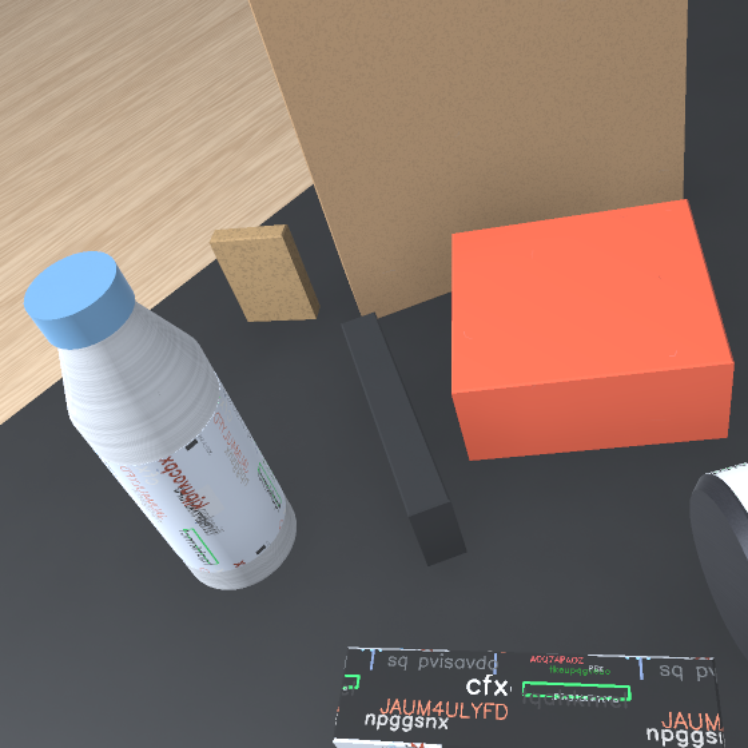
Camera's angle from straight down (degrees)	44 deg
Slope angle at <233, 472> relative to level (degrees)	90 deg
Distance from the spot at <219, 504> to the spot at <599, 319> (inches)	6.4 inches
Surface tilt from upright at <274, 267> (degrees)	0 deg
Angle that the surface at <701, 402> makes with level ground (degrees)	90 deg
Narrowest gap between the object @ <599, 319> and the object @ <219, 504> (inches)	3.1 inches
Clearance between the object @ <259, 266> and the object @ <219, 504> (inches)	4.1 inches
